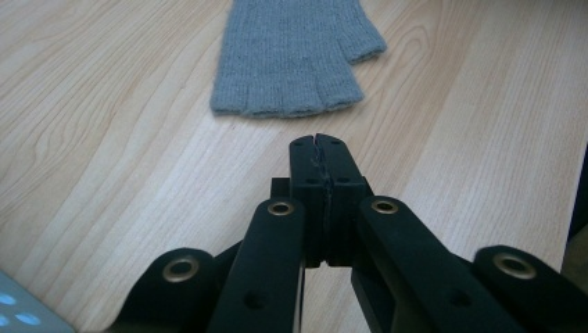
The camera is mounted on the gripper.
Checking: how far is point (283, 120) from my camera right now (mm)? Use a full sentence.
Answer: As far as I can tell, point (283, 120) is 186 mm from the camera.
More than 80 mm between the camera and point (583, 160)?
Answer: yes
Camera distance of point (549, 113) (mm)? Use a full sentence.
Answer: The range from the camera to point (549, 113) is 187 mm.
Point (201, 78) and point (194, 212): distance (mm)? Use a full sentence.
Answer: The segment joining point (201, 78) and point (194, 212) has a length of 92 mm.
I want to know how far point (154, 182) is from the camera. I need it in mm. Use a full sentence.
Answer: Point (154, 182) is at a depth of 169 mm.
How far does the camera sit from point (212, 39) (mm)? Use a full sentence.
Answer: Relative to the camera, point (212, 39) sits at a depth of 215 mm.
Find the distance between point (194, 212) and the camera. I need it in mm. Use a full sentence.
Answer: Seen from the camera, point (194, 212) lies at a depth of 162 mm.
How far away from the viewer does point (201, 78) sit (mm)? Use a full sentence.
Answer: The depth of point (201, 78) is 200 mm.
